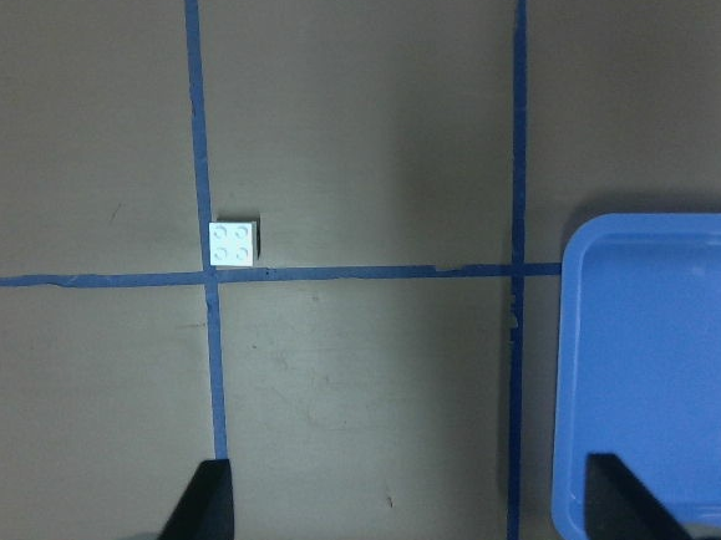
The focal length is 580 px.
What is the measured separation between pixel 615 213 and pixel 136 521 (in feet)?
1.310

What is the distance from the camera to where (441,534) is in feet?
1.382

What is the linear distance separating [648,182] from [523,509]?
0.244 metres

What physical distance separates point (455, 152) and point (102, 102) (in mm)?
230

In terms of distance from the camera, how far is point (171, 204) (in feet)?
1.253

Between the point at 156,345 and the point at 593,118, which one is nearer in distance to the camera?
the point at 593,118

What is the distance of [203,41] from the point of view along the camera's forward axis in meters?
0.365

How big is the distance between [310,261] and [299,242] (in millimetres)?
15

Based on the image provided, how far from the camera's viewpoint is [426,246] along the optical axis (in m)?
0.385

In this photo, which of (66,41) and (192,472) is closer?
(66,41)

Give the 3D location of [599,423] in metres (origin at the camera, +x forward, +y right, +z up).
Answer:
(0.403, 0.166, -0.107)

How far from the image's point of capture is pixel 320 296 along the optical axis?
392 millimetres

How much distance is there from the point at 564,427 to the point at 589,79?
0.232 meters

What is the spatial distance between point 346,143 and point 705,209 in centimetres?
23.9

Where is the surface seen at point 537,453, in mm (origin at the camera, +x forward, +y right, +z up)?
(410, 125, -130)

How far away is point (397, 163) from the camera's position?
0.376m

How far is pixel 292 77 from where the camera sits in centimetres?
36.8

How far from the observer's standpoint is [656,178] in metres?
0.376

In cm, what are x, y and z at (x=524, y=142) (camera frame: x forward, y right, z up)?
(37.4, 10.7, 8.3)

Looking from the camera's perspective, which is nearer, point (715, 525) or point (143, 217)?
point (143, 217)

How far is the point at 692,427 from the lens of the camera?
403mm
